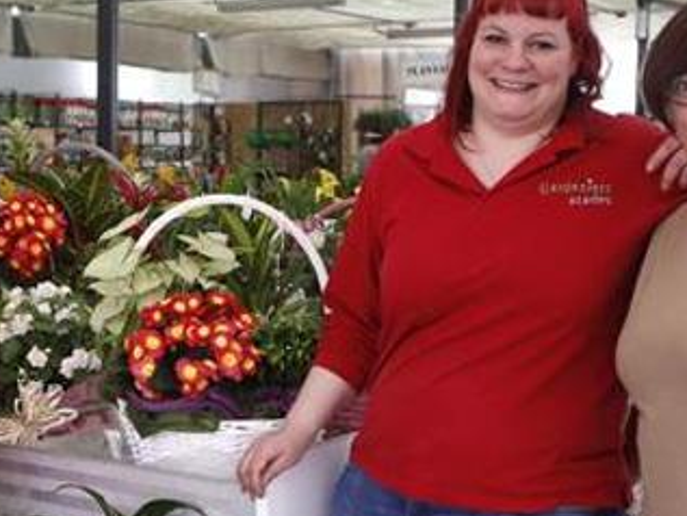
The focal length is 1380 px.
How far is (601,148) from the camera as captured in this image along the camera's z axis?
1706 millimetres

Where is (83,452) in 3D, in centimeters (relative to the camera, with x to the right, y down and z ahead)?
(-42, 31, 219)

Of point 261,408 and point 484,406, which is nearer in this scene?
point 484,406

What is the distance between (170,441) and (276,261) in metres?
0.52

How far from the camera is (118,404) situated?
7.09ft

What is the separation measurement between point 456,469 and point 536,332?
0.19 metres

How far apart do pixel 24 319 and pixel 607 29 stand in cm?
1782

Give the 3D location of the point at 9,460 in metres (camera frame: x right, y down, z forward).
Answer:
(-0.55, 0.33, 2.22)

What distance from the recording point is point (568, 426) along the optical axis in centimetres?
165

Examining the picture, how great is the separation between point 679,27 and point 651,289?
11.7 inches

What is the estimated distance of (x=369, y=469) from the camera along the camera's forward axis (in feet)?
5.74

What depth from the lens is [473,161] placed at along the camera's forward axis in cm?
173

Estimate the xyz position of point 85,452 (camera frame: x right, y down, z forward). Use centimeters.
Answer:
(-42, 31, 219)

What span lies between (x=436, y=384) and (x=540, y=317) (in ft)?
0.48

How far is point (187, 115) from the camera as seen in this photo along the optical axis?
19966 mm

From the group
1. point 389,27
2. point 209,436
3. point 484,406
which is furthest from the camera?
point 389,27

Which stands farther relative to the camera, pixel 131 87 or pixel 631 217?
pixel 131 87

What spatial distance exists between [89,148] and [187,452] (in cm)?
124

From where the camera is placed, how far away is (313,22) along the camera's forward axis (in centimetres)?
1776

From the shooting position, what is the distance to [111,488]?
211 centimetres

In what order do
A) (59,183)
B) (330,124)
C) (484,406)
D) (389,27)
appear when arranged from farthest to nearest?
(330,124)
(389,27)
(59,183)
(484,406)

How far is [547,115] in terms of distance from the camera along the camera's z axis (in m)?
1.70

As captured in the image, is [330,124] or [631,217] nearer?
[631,217]
